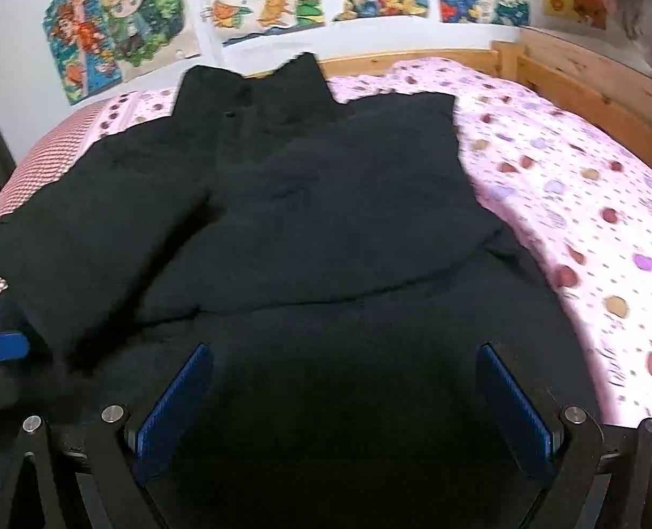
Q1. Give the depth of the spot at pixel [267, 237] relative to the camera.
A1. 209 millimetres.

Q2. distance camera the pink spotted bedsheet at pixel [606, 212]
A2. 183 millimetres.

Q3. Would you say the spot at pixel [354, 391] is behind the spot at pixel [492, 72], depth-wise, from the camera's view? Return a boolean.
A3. False

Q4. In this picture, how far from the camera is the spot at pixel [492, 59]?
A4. 591 millimetres.

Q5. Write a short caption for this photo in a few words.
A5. Black garment spread on a bed

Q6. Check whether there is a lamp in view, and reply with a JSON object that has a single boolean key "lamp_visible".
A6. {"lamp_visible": false}

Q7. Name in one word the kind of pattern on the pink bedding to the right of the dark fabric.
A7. Spotted

